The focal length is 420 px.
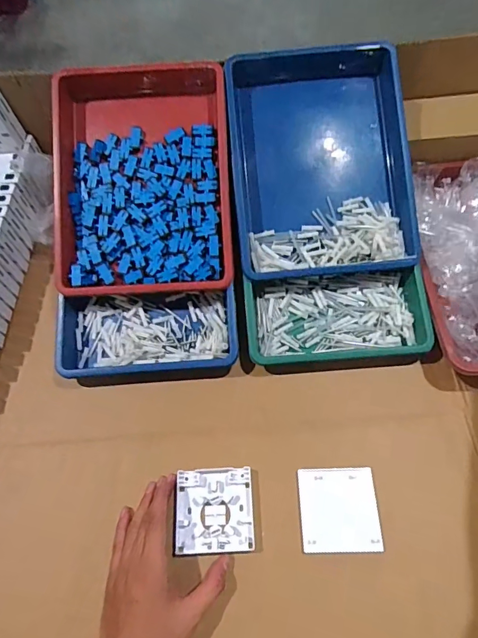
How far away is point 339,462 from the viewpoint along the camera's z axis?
1.650ft

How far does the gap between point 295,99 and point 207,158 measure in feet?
0.514

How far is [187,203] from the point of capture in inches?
23.12

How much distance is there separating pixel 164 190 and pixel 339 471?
1.432ft

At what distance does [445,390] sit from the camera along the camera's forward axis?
0.536m

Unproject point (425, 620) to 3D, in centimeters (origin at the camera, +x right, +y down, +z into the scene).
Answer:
(18.9, 30.5, 42.0)

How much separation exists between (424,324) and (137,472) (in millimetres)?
410

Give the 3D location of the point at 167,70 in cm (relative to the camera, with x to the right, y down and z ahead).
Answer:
(-10.0, -34.5, 57.5)

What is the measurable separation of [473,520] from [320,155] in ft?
1.644

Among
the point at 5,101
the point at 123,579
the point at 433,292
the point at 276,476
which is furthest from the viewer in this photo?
the point at 5,101

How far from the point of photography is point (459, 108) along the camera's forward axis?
637 mm

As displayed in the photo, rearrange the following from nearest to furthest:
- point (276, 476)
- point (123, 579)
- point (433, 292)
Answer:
point (123, 579) < point (276, 476) < point (433, 292)

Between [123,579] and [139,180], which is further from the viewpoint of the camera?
[139,180]

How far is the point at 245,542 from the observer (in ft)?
1.504

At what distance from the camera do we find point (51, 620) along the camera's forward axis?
0.453m

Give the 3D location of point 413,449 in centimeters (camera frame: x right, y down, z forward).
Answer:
(21.2, 15.9, 50.5)

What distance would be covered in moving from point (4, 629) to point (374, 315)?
0.564 metres

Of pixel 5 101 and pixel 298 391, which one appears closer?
pixel 298 391

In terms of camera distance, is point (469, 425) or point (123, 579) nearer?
point (123, 579)

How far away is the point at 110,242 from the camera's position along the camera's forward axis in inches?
22.84

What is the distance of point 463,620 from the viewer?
42.0 cm

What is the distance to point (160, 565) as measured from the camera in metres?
0.407

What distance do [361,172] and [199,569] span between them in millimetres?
547
